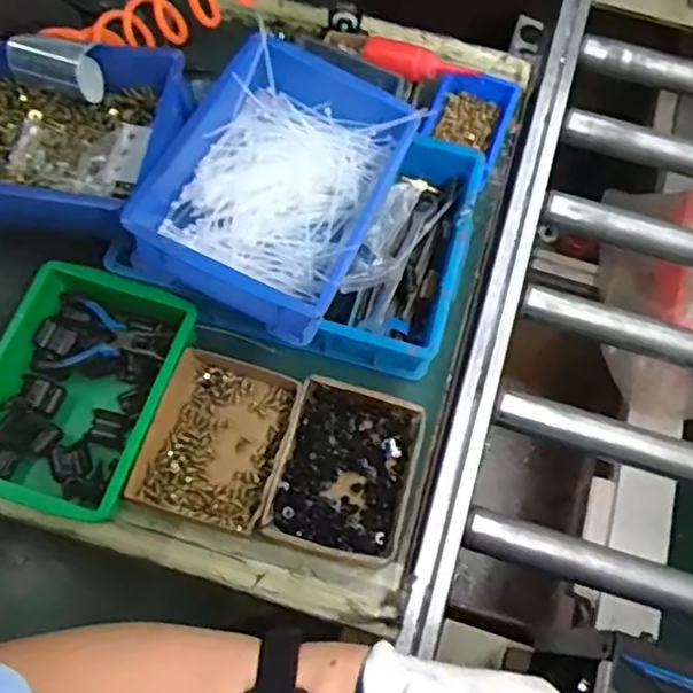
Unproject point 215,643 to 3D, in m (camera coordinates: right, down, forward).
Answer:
(-0.070, 0.158, 0.359)

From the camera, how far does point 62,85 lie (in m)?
0.732

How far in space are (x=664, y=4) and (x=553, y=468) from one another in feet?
3.118

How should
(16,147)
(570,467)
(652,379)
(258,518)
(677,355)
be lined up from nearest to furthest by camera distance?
(258,518) < (16,147) < (677,355) < (652,379) < (570,467)

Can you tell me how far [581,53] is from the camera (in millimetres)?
1005

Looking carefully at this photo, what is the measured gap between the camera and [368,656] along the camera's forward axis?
0.364 metres

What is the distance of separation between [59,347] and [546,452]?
1130mm

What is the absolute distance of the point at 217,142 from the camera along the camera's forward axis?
0.720 m

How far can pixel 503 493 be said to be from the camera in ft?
5.081

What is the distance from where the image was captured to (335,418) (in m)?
0.749

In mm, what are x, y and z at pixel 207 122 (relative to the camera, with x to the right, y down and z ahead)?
(-146, -235, 706)

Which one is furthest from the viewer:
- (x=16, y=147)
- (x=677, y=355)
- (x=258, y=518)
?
(x=677, y=355)

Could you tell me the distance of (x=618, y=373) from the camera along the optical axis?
3.466 ft

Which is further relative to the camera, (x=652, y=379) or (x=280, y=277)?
(x=652, y=379)

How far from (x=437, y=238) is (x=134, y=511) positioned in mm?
466

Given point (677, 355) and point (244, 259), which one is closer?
point (244, 259)

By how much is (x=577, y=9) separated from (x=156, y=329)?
2.631ft

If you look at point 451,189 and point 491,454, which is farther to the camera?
point 491,454

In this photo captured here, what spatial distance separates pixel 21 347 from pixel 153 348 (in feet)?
0.453

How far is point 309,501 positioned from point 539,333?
0.648m

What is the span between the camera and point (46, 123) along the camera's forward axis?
77.0 cm

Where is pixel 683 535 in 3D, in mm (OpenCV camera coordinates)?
(737, 413, 1472)

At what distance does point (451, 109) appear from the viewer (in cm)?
90.7
